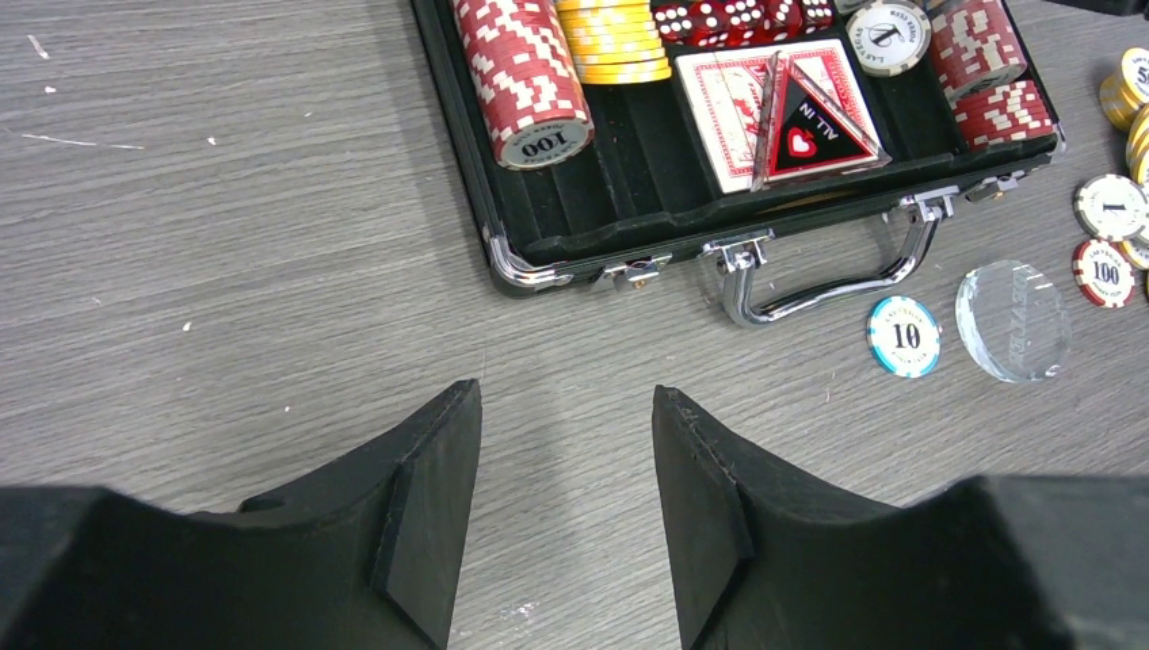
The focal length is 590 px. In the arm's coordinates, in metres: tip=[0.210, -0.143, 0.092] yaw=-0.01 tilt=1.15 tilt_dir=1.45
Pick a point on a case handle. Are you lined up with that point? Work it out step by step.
Case handle: at (927, 206)
Going straight down, the gripper lands at: (512, 428)
Gap right in the image ~ 0.180 m
Gap up in the image ~ 0.099 m
Image right, in the arm's axes = (cos(yaw), sin(yaw)) = (cos(-0.01), sin(-0.01)) = (1.000, -0.010)
Image up, in the arm's axes = (-sin(yaw), cos(yaw)) = (0.010, 1.000)
Move = gap right * image right + gap up * image up = 0.180 * (1.000, -0.010) + 0.099 * (0.010, 1.000) = (0.181, 0.097) m
Target = tip + move = (0.210, -0.143) + (0.181, 0.097) = (0.391, -0.046) m
Length of the move = sqrt(0.181**2 + 0.097**2) = 0.205 m
Lined up (within 0.02 m)? 0.205 >= 0.02, so no
